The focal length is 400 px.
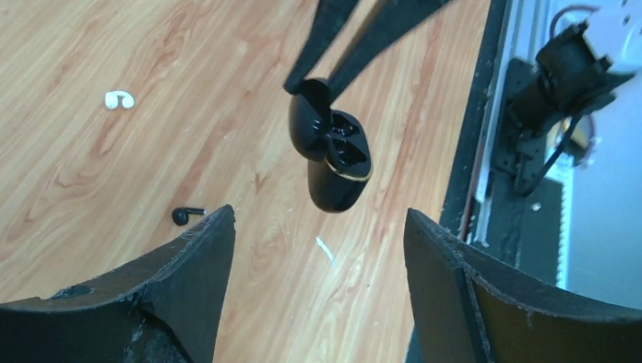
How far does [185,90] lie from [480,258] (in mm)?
413

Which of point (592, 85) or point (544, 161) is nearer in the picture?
point (592, 85)

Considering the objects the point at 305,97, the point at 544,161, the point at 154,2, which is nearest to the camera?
the point at 305,97

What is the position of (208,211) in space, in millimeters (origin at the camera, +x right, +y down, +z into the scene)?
(-113, 30, 400)

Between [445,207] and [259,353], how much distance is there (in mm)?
259

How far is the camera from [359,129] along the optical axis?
19.0cm

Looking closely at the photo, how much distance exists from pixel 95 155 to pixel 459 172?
1.340 feet

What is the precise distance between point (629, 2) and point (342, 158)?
15.42 inches

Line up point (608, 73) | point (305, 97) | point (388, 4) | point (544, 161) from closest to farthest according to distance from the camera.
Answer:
point (388, 4) < point (305, 97) < point (608, 73) < point (544, 161)

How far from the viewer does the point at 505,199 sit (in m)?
0.490

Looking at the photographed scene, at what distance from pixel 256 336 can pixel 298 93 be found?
269 mm

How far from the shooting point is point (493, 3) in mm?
638

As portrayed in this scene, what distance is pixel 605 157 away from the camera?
1.826 feet

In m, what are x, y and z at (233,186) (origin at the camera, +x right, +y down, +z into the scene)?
(-0.091, 0.005, 0.416)

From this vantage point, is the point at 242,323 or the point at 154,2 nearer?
the point at 242,323

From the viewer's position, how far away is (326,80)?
0.171 m

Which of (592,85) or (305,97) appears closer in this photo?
(305,97)

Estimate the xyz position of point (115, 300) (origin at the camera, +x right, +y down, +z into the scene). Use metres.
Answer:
(-0.034, 0.020, 0.066)

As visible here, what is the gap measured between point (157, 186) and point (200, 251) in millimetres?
322

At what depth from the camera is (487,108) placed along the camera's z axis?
1.776ft

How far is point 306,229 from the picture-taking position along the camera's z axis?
417mm

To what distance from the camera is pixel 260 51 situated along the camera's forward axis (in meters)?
0.488

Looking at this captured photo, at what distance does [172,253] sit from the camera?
3.88 inches
